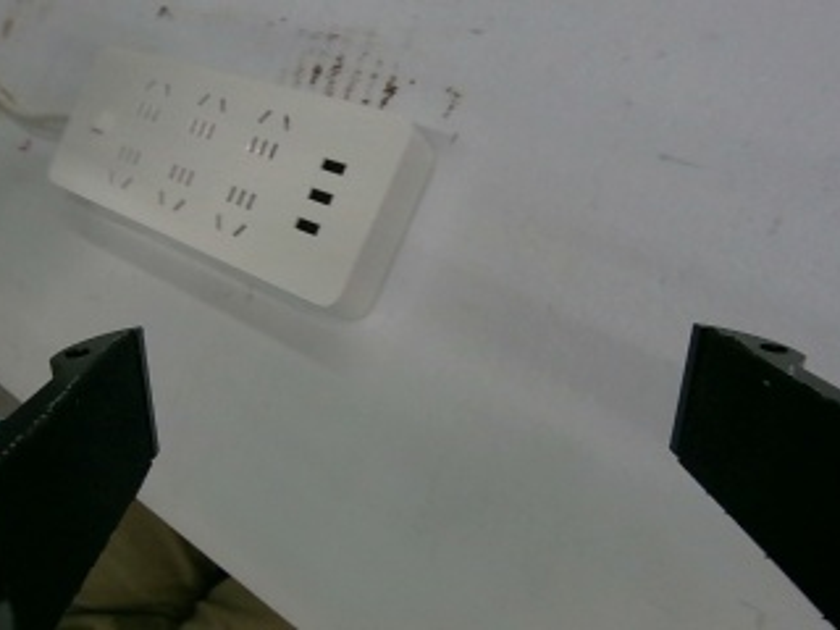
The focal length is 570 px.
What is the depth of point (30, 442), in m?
0.065
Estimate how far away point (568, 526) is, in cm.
20.6
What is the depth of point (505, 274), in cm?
23.2
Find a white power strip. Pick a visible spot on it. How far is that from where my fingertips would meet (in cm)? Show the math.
Where the fingertips would meet: pixel (396, 347), depth: about 11.2 cm
White power strip: pixel (263, 171), depth: about 26.1 cm
Forward = object depth - fingertip depth = 26.1 - 11.2 = 14.9 cm
Right of the fingertips: about -4.9 cm
Down from the fingertips: about -7.1 cm
Distance = sqrt(forward^2 + right^2 + down^2) = sqrt(14.9^2 + (-4.9)^2 + (-7.1)^2) = 17.2 cm
